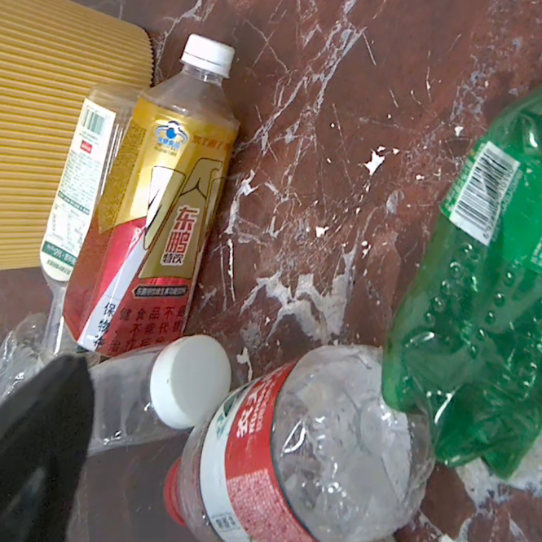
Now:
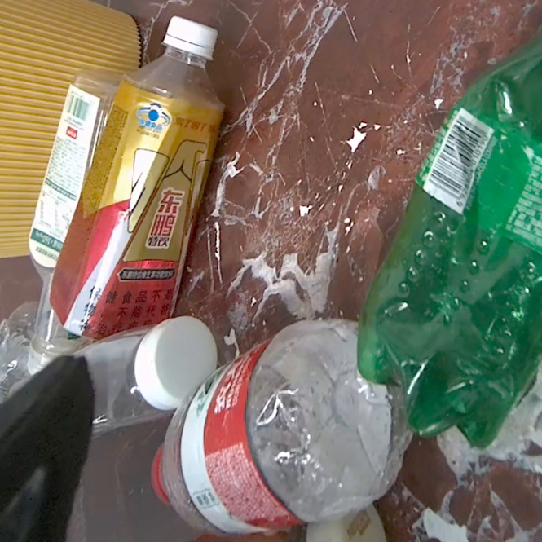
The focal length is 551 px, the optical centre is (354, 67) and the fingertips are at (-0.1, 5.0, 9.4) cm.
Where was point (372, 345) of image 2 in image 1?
[396, 373]
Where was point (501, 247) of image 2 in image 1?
[526, 279]
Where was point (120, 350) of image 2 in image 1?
[133, 366]
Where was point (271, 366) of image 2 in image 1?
[295, 392]
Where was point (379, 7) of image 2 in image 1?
[398, 32]
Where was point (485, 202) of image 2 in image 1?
[510, 234]
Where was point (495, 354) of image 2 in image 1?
[518, 384]
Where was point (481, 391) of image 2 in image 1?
[505, 422]
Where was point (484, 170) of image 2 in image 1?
[510, 203]
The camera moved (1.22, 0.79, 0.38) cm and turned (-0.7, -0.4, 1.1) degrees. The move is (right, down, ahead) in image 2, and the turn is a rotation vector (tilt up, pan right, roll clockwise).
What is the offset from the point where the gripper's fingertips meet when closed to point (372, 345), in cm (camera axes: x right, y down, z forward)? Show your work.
Match in image 1: (396, 373)
Lens distortion: small
Corrected for the turn = (396, 373) rotated by (0.7, 0.4, -1.1) degrees = (405, 364)
Parallax in x = 405 - 372 = 33 px
Pixels from centre = 405 - 354 = 51 px
Depth = (focal length * move right - pixels from centre * move ahead) / parallax = (551 * 1.22 - 51 * 0.38) / 33 = (672.22 - 19.38) / 33 = 652.84 / 33 = 19.8 cm
Right of the camera ≈ 0.7 cm
Down from the camera ≈ 9.3 cm
From the fingertips = (right, down, depth) - fingertips = (0.7, 9.3, 19.8) - (-0.1, 5.0, 9.4) = (0.8, 4.3, 10.4) cm
Between the fingers? no
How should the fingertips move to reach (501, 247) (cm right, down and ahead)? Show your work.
Match in image 1: (526, 279)
Lens distortion: small
Corrected for the turn = (526, 279) rotated by (0.7, 0.4, -1.1) degrees = (533, 268)
Parallax in x = 533 - 501 = 32 px
Pixels from centre = 533 - 354 = 179 px
Depth = (focal length * move right - pixels from centre * move ahead) / parallax = (551 * 1.22 - 179 * 0.38) / 32 = (672.22 - 68.02) / 32 = 604.2 / 32 = 18.9 cm
Right of the camera ≈ 5.1 cm
Down from the camera ≈ 5.8 cm
From the fingertips = (right, down, depth) - fingertips = (5.1, 5.8, 18.9) - (-0.1, 5.0, 9.4) = (5.2, 0.8, 9.5) cm
Between the fingers? no
